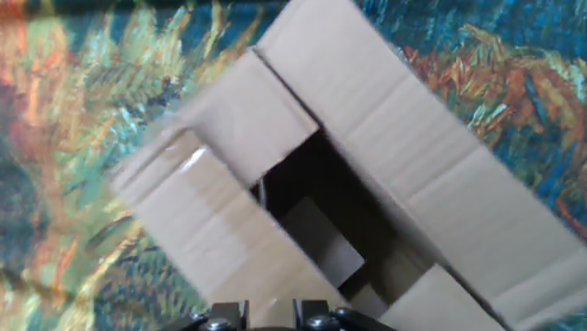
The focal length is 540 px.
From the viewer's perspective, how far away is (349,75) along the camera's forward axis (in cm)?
26.6

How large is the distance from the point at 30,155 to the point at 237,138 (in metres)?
0.234

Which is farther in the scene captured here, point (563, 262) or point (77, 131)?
point (77, 131)

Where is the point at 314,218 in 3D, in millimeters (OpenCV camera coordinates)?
(14, 36, 362)

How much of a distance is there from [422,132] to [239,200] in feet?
0.314

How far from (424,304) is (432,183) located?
65 mm

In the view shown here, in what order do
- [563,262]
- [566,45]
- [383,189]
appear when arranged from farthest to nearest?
[566,45]
[383,189]
[563,262]

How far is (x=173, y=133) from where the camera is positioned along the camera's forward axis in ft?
0.893

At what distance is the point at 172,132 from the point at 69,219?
0.203 m

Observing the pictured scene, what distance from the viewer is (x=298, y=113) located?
0.283 m

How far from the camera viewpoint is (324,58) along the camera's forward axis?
0.886 ft

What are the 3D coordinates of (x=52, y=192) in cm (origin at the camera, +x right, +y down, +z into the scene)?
(-19.4, 2.2, 43.0)

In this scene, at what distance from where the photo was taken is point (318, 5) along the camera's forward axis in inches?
10.38

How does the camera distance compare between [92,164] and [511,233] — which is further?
[92,164]

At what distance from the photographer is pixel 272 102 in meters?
0.284

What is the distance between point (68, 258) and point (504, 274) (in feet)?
1.049

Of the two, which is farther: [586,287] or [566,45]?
[566,45]

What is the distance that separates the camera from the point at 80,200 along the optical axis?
42.9cm

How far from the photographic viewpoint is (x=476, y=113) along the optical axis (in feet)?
1.386

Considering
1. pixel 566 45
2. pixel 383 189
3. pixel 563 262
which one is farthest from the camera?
pixel 566 45

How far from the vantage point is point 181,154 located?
274 mm

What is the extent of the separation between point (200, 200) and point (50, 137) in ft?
0.717

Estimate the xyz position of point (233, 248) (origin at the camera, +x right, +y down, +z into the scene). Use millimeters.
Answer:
(-31, 42, 276)
